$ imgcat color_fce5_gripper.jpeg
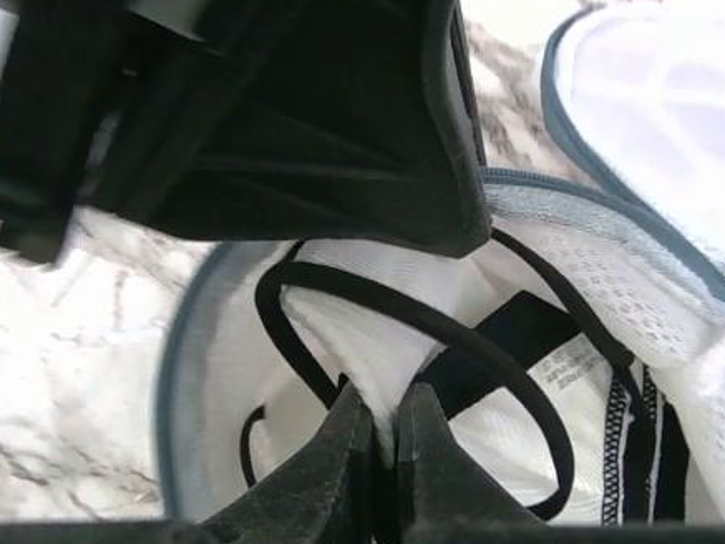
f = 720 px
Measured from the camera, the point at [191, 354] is 180 millimetres away.
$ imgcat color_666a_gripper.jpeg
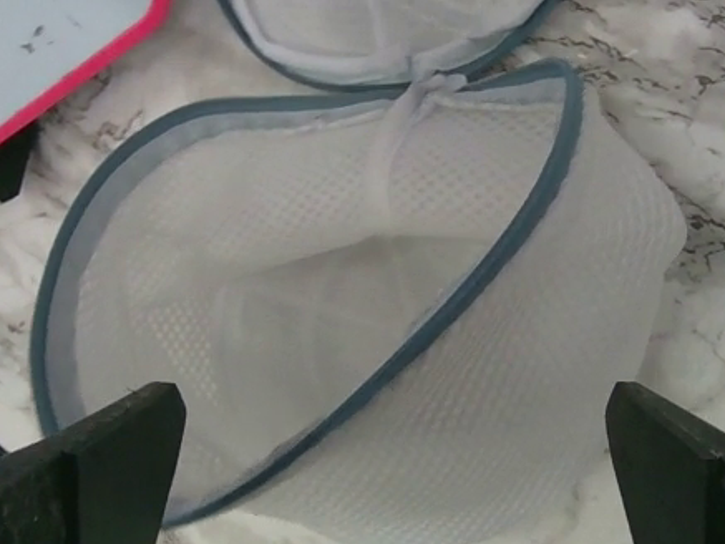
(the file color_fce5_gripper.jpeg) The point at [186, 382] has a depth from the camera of 180 millimetres.
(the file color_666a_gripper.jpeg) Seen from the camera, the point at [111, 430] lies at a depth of 119 millimetres.
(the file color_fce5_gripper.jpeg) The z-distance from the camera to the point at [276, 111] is 117 millimetres.
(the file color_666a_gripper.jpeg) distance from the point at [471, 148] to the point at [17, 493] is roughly 156 millimetres
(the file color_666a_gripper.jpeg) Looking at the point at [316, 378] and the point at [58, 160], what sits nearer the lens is the point at [316, 378].
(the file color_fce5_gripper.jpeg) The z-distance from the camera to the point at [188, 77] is 96 millimetres.
